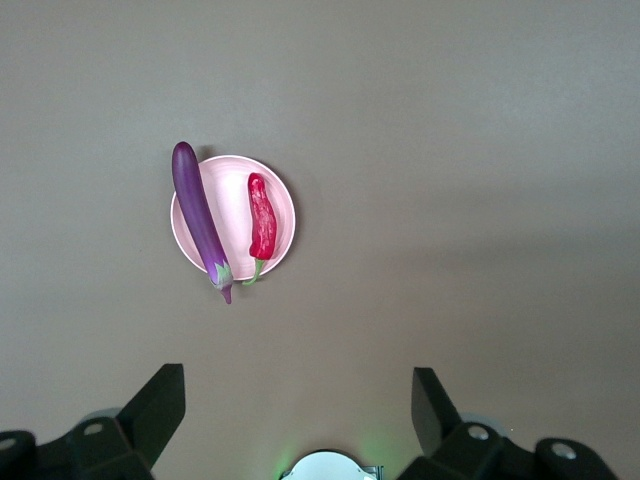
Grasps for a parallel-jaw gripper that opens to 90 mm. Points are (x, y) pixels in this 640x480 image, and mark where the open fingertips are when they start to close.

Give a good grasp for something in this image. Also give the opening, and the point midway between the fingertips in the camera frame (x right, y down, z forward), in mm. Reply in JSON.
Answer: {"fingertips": [[182, 237], [230, 216]], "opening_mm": 85, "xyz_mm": [-181, -26, 600]}

